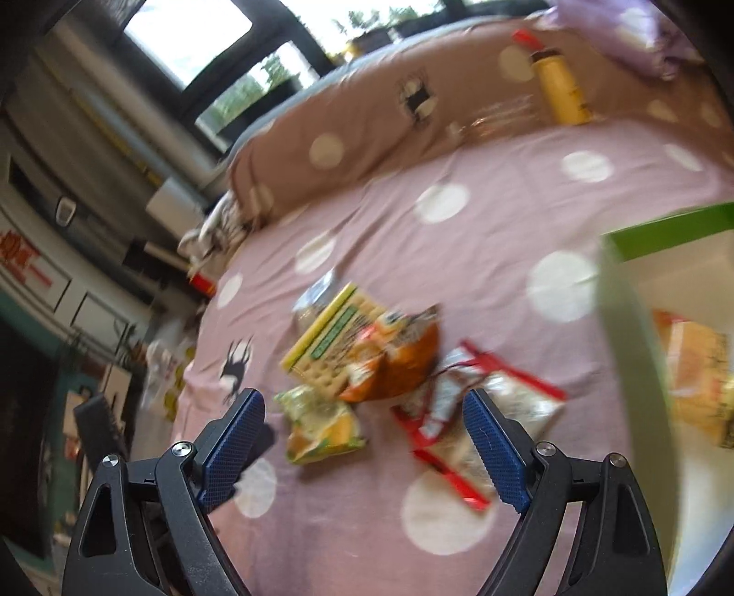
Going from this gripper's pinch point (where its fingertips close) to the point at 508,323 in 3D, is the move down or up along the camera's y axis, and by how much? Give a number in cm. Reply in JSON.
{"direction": "up", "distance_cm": 2.9}

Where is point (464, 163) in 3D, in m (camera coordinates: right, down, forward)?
(0.143, -0.214, 0.345)

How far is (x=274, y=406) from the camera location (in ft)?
0.955

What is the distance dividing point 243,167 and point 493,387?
62.2 centimetres

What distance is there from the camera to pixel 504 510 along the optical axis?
0.441 ft

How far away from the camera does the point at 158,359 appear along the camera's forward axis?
699 millimetres

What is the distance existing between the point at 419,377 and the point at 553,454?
0.141 m

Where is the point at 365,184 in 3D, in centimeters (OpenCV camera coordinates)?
(0.1, -22.6, 45.7)

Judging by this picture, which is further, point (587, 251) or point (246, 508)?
point (246, 508)

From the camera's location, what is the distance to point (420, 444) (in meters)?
0.171

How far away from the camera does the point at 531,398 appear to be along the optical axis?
16.3 cm

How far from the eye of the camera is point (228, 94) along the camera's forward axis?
0.855 metres

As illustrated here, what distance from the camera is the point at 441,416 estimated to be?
0.170 meters

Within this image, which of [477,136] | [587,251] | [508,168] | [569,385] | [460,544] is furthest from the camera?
[477,136]

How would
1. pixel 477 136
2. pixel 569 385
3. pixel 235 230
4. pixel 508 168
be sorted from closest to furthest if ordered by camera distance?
pixel 569 385 → pixel 508 168 → pixel 477 136 → pixel 235 230

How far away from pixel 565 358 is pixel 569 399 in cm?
3.2

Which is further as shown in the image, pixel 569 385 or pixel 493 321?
pixel 493 321

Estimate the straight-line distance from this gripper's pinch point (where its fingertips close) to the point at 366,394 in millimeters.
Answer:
63

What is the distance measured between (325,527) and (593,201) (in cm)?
40.4

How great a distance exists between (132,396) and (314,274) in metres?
2.048

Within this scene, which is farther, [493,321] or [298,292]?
[298,292]

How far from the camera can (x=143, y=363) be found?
166.1cm

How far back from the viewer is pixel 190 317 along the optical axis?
149.9 cm

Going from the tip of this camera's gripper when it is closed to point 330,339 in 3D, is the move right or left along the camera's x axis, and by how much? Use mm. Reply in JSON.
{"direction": "left", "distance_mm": 31}

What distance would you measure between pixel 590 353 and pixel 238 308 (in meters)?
0.465

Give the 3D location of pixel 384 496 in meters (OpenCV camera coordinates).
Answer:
(0.015, 0.139, 0.184)

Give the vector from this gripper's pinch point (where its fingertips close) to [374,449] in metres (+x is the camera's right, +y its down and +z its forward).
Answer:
(0.007, 0.074, 0.083)
